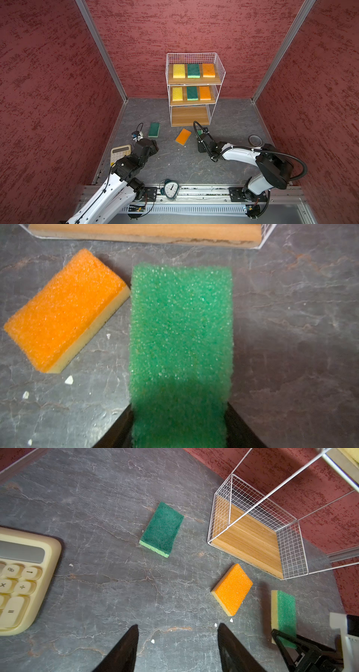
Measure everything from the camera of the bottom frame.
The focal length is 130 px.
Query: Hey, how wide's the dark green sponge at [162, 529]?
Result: roughly 6.7 centimetres
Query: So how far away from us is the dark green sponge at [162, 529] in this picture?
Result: roughly 28.7 centimetres
